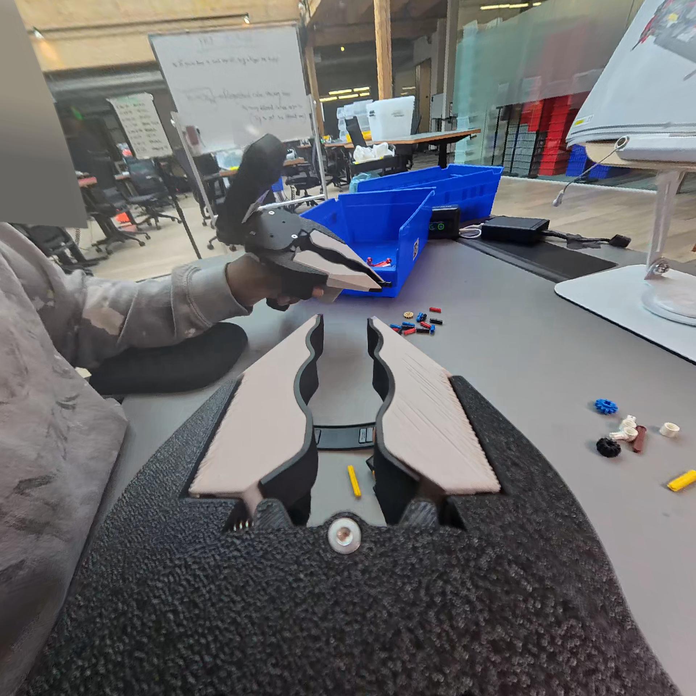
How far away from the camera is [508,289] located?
42.1 cm

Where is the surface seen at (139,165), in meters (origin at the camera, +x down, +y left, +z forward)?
(-2.581, 2.949, 4.121)

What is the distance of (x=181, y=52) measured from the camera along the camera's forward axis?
178.5cm

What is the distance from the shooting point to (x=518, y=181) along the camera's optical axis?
435.9 cm

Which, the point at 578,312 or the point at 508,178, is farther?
the point at 508,178

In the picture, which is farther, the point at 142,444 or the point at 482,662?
the point at 142,444

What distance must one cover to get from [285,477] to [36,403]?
246 millimetres

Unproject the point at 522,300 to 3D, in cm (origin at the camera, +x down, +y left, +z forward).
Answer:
(-6.4, -23.4, 39.2)

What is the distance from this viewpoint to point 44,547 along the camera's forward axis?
0.169 metres

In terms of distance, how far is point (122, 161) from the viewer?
13.451ft

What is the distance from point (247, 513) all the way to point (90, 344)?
42.3cm

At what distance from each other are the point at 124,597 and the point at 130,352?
1.378ft

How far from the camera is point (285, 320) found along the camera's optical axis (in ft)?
1.424

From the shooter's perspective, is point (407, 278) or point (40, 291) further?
point (407, 278)

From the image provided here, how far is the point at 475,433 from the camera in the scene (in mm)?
76

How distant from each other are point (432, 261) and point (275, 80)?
90.58 inches

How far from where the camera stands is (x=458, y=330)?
0.356 metres

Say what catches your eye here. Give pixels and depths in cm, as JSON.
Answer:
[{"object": "yellow beam", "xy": [682, 481], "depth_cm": 18.5}, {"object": "black gear", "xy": [608, 447], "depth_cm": 20.5}, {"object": "thin yellow axle", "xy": [353, 481], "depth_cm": 21.3}, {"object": "blue gear", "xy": [605, 406], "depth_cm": 23.5}]
